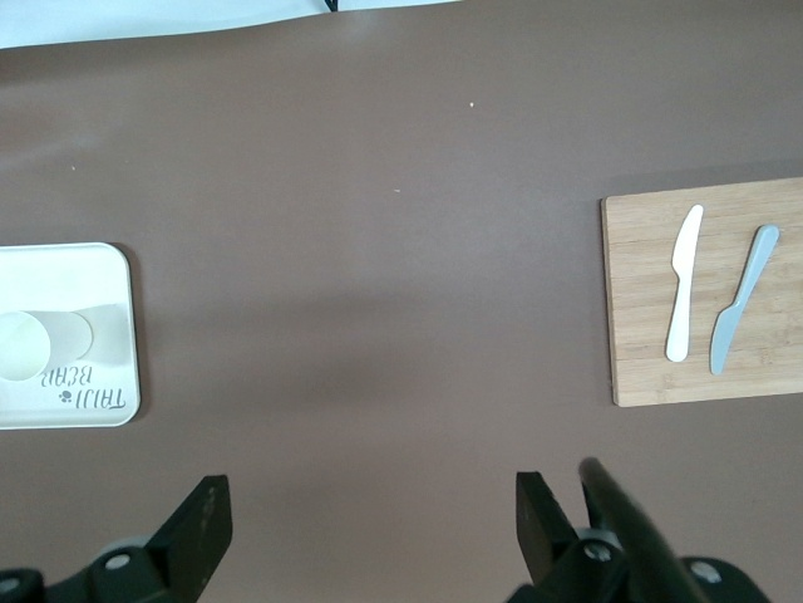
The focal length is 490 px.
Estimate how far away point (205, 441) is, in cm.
58.9
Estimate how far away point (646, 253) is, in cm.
53.7
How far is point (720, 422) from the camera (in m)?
0.56
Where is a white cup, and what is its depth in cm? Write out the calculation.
Location: (40, 342)
Opposite edges: (46, 312), (46, 371)
Size in the image = 371 - 312 = 59 px
True size: about 6.3 cm
Depth = focal length * true size / size in the image = 490 * 6.3 / 59 = 52.3 cm
